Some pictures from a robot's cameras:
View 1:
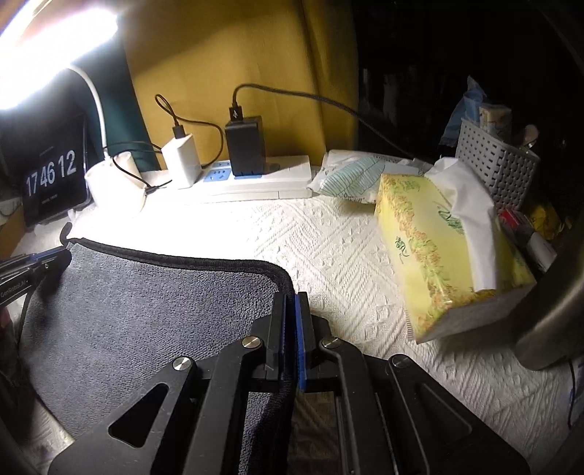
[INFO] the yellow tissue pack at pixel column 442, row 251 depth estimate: 4.1 in
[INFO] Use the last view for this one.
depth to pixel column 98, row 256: 8.0 in
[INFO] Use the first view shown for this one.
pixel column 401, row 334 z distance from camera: 5.6 in
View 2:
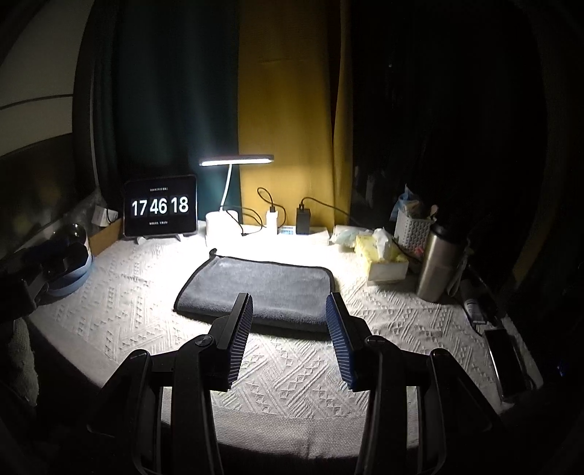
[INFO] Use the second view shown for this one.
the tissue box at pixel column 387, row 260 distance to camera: 17.3 in
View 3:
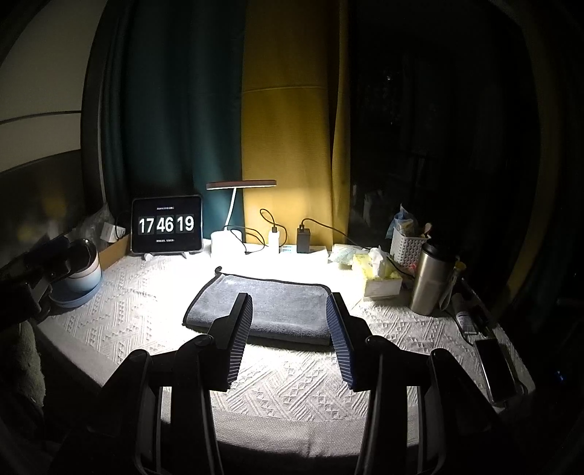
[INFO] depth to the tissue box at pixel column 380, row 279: 18.6 in
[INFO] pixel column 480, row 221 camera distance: 23.1 in
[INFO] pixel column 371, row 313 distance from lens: 18.5 in
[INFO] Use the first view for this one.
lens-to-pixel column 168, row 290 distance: 6.7 in
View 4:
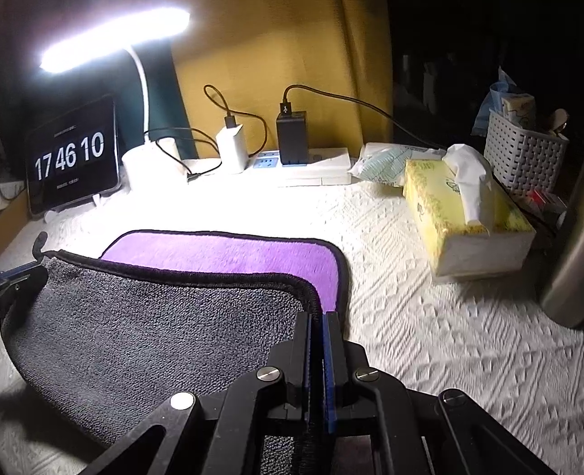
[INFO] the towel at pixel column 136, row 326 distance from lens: 6.7 in
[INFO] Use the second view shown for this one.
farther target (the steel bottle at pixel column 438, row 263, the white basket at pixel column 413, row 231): the white basket
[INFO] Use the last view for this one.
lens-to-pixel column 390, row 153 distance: 12.2 in
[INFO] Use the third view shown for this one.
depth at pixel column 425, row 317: 17.0 in
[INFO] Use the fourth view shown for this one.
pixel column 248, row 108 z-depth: 15.4 in
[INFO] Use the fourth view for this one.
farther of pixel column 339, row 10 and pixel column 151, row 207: pixel column 151, row 207
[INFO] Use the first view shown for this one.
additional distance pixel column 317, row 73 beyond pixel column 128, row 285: 1.3 in
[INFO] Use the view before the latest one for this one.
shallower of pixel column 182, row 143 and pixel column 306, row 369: pixel column 306, row 369
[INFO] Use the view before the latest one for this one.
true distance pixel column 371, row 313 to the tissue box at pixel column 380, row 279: 3.0 in
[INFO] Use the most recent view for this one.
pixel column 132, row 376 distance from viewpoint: 5.6 in
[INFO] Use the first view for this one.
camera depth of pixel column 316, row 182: 8.5 in
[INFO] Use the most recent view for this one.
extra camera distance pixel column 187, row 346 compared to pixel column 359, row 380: 3.4 in
